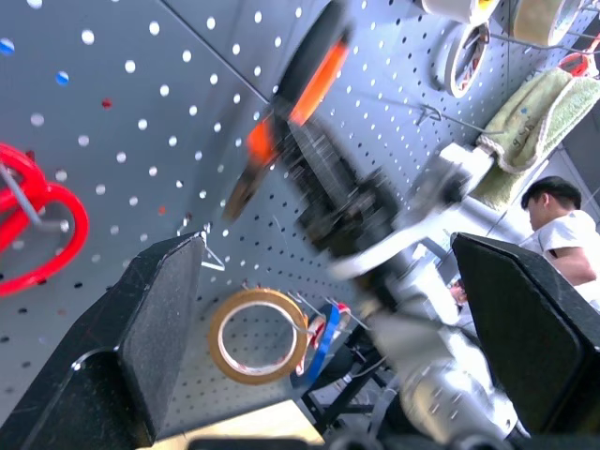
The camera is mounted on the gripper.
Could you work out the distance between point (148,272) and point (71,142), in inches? roughly 7.0 inches
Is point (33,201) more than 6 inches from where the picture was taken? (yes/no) yes
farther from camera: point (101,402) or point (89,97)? point (89,97)
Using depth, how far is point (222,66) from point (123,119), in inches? roughly 3.0 inches
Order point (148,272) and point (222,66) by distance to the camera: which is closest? point (148,272)
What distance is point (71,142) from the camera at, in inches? roughly 8.3 inches
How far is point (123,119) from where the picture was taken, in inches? roughly 8.8 inches
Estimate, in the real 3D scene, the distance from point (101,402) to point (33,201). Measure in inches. roughly 7.5 inches
